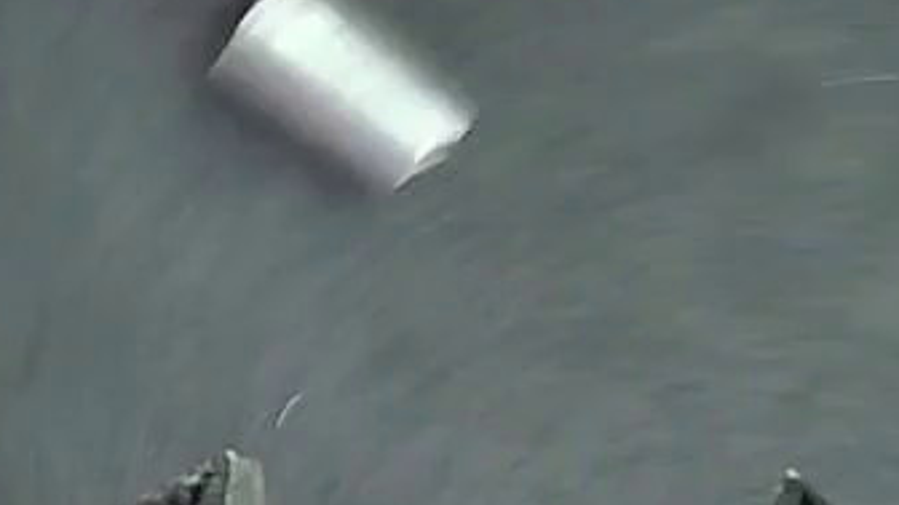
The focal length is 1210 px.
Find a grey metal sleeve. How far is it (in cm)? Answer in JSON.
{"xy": [311, 57], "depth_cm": 19.0}
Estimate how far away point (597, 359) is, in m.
0.219
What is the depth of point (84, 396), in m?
0.226
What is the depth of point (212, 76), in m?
0.196
